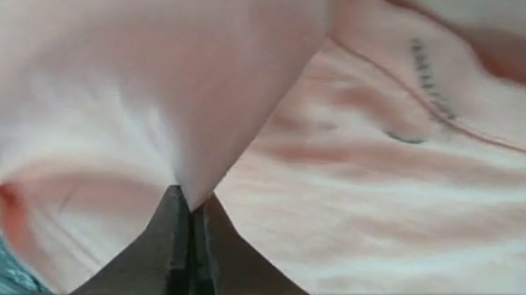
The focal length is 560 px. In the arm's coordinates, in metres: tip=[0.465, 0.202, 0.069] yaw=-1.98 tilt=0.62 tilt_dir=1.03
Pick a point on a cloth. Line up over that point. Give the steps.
Cloth: pixel (342, 2)
Where the gripper would land: (282, 92)
Error right in the picture ≈ 0.015 m
Error up in the picture ≈ 0.041 m
Picture right, in the arm's axes = (cos(yaw), sin(yaw)) = (cos(-1.98), sin(-1.98)) = (-0.398, -0.917)
Picture up, in the arm's axes = (-sin(yaw), cos(yaw)) = (0.917, -0.398)
Move = error right * picture right + error up * picture up = 0.015 * (-0.398, -0.917) + 0.041 * (0.917, -0.398) = (0.032, -0.030) m
Goal = tip + move = (0.465, 0.202) + (0.032, -0.030) = (0.497, 0.172) m
Distance to move = sqrt(0.032^2 + (-0.030)^2) = 0.044 m
Lined up to begin with (within 0.02 m)? 0.044 >= 0.02, so no
